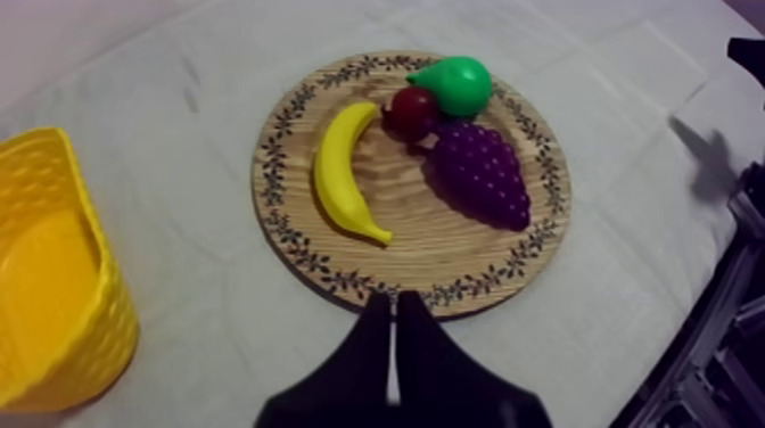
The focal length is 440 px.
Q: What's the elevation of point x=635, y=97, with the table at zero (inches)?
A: 0.0 in
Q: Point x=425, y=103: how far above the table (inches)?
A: 1.8 in
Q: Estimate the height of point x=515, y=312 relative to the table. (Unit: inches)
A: 0.0 in
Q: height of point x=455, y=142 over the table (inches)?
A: 1.9 in
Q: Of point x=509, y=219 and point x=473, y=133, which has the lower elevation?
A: point x=509, y=219
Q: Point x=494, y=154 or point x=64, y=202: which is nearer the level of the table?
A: point x=64, y=202
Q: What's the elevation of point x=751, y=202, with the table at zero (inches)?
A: 1.4 in
